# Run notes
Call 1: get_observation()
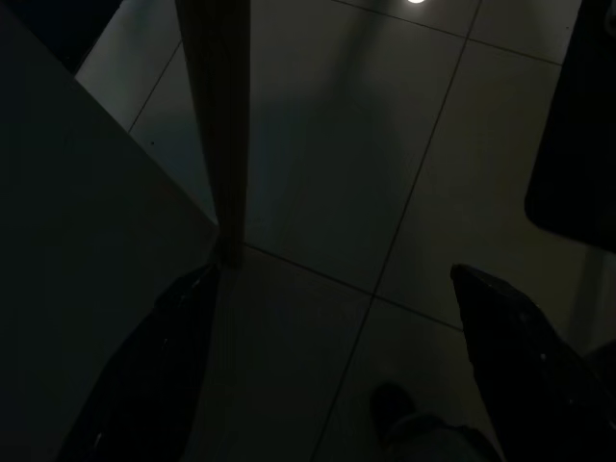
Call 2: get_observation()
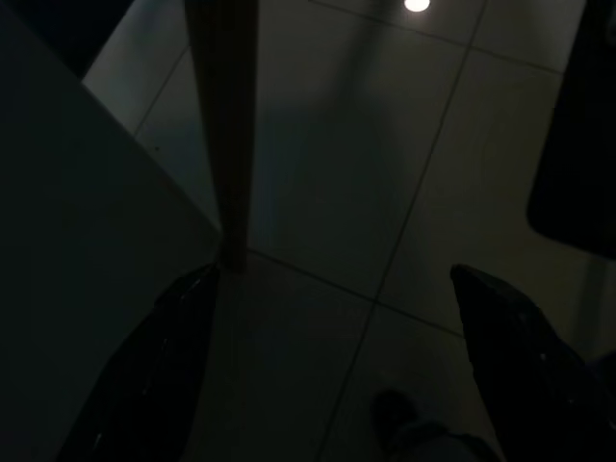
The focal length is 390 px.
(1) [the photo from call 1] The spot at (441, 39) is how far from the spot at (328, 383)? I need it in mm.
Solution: 738 mm
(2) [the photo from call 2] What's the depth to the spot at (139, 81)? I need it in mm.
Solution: 846 mm
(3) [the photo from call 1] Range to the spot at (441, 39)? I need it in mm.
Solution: 824 mm
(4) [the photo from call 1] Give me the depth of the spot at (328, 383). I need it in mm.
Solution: 637 mm
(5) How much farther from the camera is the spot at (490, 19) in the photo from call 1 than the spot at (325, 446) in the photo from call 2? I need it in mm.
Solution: 220 mm
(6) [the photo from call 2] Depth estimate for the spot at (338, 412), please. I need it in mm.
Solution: 626 mm
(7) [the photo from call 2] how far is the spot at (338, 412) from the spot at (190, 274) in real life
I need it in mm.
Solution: 601 mm
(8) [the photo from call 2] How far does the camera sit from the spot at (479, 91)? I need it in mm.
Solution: 800 mm
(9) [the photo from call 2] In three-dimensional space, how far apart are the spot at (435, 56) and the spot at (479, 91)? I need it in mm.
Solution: 124 mm
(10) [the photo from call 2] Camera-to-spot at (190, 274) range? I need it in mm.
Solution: 102 mm
